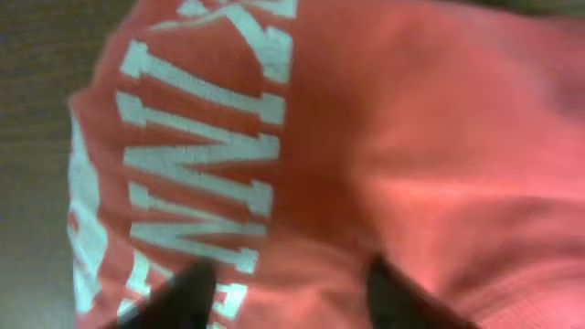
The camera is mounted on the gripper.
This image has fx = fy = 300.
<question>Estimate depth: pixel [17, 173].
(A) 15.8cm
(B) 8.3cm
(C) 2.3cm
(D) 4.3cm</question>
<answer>(A) 15.8cm</answer>
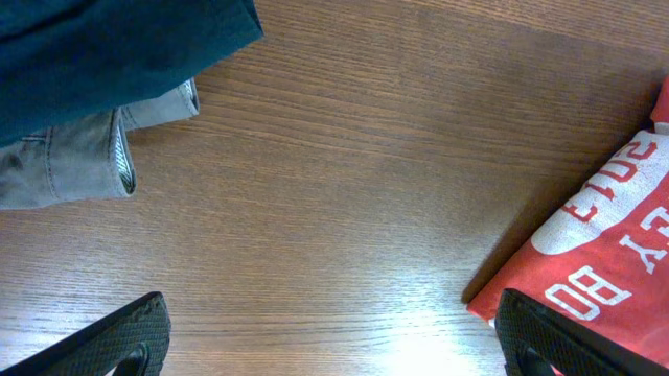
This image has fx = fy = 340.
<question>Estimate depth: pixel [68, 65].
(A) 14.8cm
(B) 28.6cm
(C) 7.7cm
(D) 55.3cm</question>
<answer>(A) 14.8cm</answer>
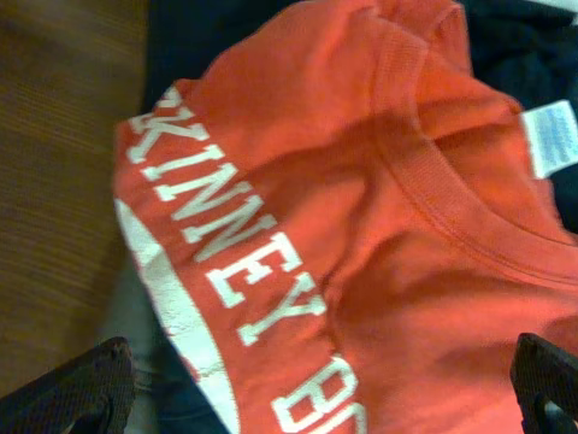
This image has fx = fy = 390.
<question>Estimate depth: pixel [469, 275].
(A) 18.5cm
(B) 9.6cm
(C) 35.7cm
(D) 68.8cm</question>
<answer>(A) 18.5cm</answer>
